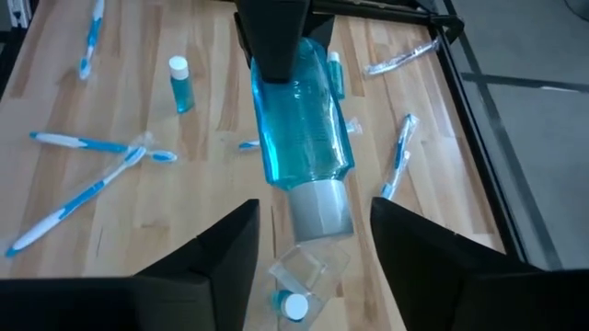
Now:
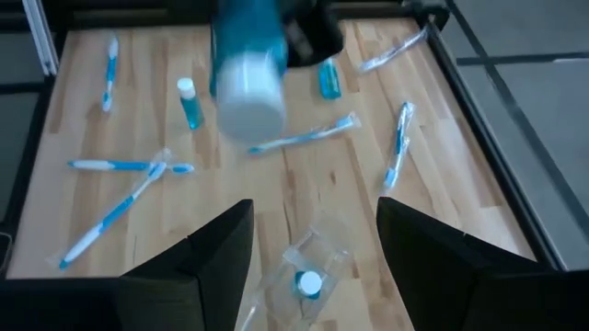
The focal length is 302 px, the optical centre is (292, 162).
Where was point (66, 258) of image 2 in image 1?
[15, 246]
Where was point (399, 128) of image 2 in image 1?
[401, 141]
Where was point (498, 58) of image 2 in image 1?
[490, 77]
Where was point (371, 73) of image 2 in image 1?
[377, 78]
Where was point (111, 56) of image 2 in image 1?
[96, 17]
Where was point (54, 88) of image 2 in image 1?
[23, 45]
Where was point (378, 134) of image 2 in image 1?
[378, 145]
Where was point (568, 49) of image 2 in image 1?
[555, 78]
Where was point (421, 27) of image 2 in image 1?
[432, 37]
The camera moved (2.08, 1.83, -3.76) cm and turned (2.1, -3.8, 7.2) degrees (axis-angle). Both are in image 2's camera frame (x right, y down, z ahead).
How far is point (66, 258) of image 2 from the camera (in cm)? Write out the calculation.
In image 1: (15, 246)
Lens distortion: small
Corrected for the turn = (15, 246) rotated by (-2.1, 3.8, -7.2) degrees = (59, 285)
Disparity in y = 285 - 258 = 27 px
Pixels from centre = 285 - 162 = 123 px
Depth = (focal length × move down - pixels from centre × move ahead) / disparity = (302 × 1.83 - 123 × (-3.76)) / 27 = (552.66 - (-462.48)) / 27 = 1015.14 / 27 = 37.6 cm
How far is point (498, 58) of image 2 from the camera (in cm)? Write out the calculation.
In image 1: (490, 77)
Lens distortion: small
Corrected for the turn = (490, 77) rotated by (-2.1, 3.8, -7.2) degrees = (505, 59)
Disparity in x = 505 - 498 = 7 px, too small to triangulate
Estimated depth ≈ 192.0 cm
